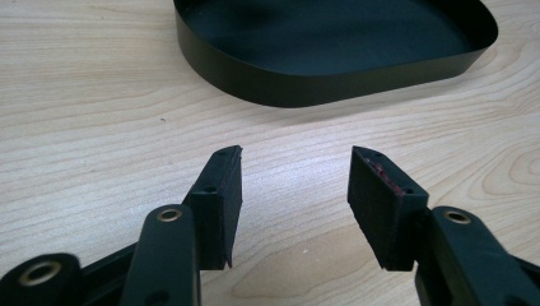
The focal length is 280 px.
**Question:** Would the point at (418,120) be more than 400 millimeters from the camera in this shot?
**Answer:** No

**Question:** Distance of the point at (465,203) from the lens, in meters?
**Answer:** ~0.17 meters

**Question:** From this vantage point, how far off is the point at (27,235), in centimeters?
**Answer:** ~12 centimeters

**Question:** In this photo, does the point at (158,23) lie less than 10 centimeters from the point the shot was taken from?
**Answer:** No

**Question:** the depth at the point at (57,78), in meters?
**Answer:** ~0.17 meters

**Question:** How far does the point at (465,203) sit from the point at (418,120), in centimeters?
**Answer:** ~7 centimeters

